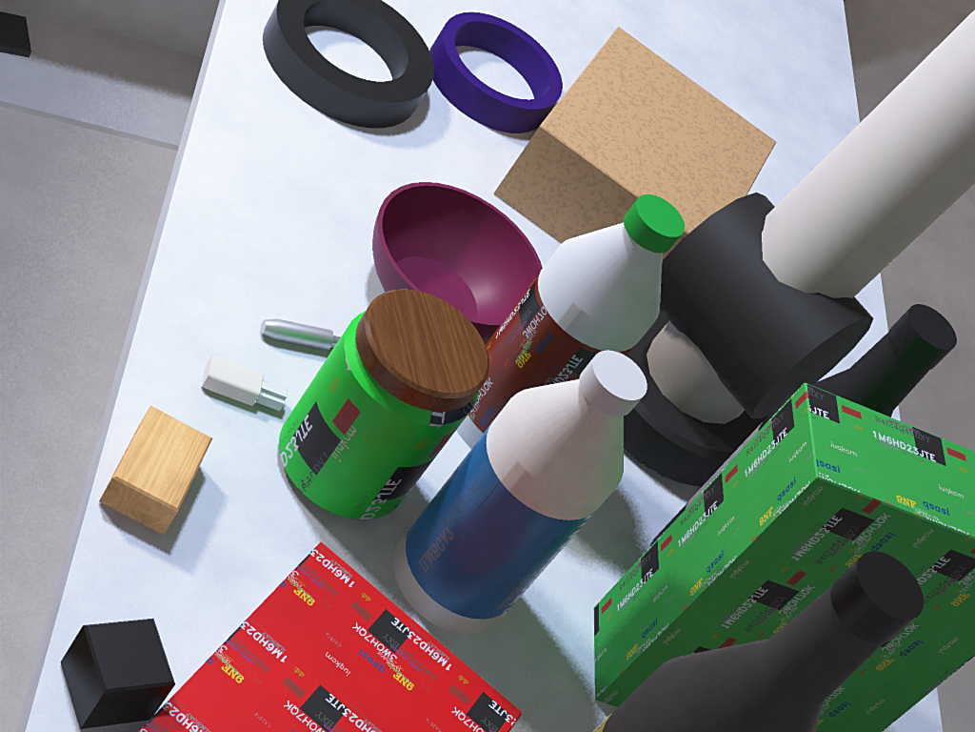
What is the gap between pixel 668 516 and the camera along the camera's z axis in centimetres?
112.9

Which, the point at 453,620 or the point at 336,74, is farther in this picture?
the point at 336,74

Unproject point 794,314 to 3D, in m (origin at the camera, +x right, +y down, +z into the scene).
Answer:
(0.175, -0.030, 1.071)

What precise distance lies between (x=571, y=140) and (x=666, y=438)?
0.702ft

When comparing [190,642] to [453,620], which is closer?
[190,642]

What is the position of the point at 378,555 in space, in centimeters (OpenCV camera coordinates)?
(-5.8, 10.0, 100.0)

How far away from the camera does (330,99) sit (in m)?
1.207

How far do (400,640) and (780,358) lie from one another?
28.3 centimetres

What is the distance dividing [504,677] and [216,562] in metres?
0.164

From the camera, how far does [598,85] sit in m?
1.267

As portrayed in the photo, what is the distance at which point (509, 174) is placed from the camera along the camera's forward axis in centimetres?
123.4

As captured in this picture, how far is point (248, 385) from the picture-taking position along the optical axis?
3.336 ft

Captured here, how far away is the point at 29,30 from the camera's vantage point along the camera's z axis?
2266mm

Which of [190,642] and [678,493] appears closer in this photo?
[190,642]

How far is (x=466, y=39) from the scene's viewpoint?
4.385 feet

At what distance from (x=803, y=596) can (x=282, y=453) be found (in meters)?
0.282

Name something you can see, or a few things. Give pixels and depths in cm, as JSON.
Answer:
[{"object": "jar", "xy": [384, 404], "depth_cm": 93.9}]

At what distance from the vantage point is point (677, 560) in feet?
3.199
